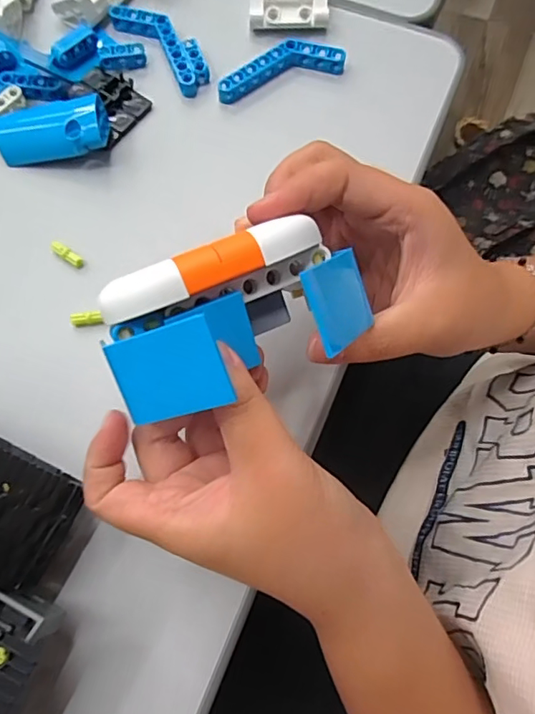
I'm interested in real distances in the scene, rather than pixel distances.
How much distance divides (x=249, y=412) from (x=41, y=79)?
0.275m

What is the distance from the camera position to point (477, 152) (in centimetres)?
89.2

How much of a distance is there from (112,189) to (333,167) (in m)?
0.164

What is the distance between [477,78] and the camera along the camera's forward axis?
45.93 inches

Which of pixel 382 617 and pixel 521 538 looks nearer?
pixel 382 617

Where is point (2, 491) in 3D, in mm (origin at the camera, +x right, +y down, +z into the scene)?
(-105, 54, 196)

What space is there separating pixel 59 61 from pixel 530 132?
778 millimetres

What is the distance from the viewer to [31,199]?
0.313 meters

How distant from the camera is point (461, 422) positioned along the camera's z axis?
356mm

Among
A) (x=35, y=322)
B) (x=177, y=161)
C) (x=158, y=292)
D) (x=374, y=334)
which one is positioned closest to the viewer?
(x=158, y=292)

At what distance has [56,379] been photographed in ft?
0.911

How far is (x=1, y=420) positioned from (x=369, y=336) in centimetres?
19.3

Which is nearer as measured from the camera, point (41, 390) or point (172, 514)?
point (172, 514)

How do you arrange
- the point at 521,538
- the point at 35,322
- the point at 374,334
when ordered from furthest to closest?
the point at 35,322 → the point at 521,538 → the point at 374,334

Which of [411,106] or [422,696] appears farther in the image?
[411,106]

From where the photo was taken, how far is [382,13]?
366 mm

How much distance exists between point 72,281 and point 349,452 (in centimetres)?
23.5

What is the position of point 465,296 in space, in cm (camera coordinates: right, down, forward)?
(8.5, -2.5, 23.7)

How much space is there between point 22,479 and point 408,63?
339mm

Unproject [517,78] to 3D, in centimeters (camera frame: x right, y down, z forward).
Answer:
(51.2, -56.9, 117.3)

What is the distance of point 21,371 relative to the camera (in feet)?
0.913

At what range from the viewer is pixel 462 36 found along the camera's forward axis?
1168 mm

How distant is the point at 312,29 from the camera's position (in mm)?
355
